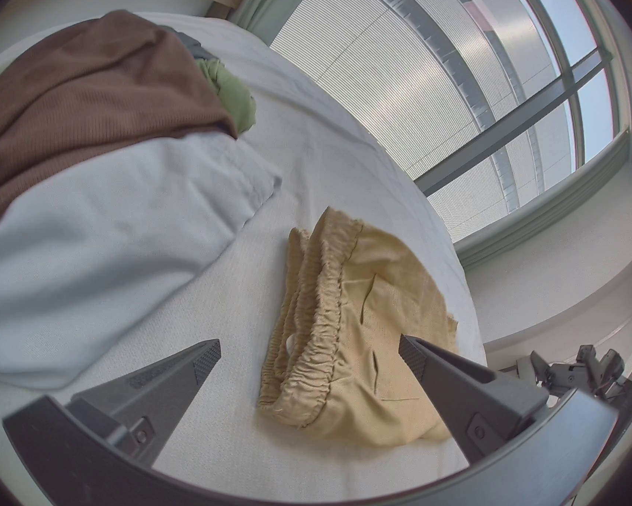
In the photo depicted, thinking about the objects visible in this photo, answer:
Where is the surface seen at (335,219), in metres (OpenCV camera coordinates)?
(0.016, -0.027, 0.151)

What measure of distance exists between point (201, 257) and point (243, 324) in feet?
0.178

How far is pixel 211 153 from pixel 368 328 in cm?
20.7

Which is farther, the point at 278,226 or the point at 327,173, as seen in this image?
the point at 327,173

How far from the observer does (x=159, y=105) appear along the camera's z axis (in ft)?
0.305

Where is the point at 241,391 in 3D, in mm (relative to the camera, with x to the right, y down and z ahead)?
(-46, 89, 102)

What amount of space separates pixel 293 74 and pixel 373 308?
82.7 cm

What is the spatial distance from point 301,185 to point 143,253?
0.654 ft

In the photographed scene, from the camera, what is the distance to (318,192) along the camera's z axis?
10.28 inches

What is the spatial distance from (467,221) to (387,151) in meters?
0.979

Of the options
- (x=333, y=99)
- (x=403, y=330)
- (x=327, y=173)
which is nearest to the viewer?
(x=403, y=330)

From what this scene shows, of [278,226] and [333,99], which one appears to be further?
[333,99]

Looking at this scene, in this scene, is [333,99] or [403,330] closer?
[403,330]

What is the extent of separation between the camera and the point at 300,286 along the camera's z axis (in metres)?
0.134

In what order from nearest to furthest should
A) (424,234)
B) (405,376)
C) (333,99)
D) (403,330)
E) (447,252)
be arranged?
(405,376) → (403,330) → (424,234) → (333,99) → (447,252)

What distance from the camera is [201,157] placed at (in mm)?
113

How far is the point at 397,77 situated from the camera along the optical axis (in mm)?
782

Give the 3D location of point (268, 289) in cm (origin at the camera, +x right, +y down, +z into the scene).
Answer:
(-3.8, 3.0, 15.1)

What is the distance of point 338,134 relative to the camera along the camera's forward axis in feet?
1.496

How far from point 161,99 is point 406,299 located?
32.4 centimetres

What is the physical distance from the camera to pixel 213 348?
0.083 metres

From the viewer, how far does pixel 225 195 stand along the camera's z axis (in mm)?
126

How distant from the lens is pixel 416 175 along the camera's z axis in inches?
50.71
